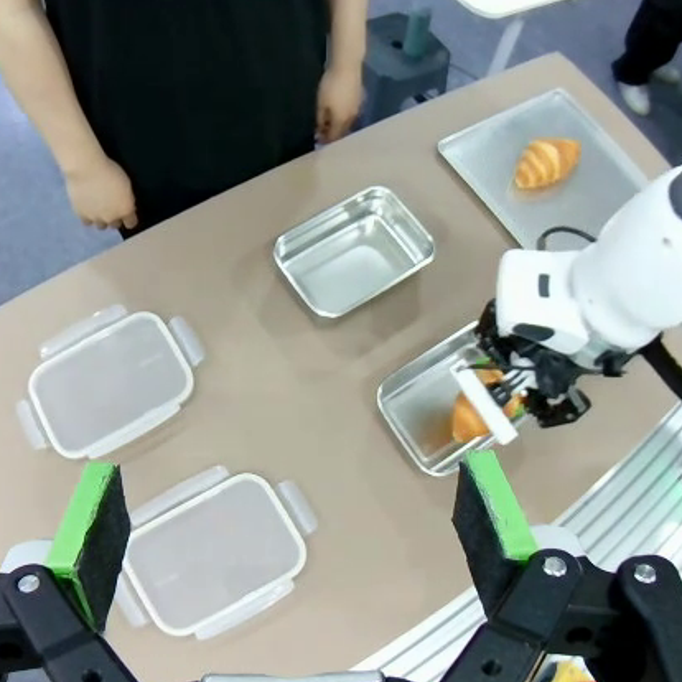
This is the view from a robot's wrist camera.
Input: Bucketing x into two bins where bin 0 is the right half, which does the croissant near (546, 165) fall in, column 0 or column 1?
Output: column 0
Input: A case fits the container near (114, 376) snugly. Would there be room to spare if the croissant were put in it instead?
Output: yes
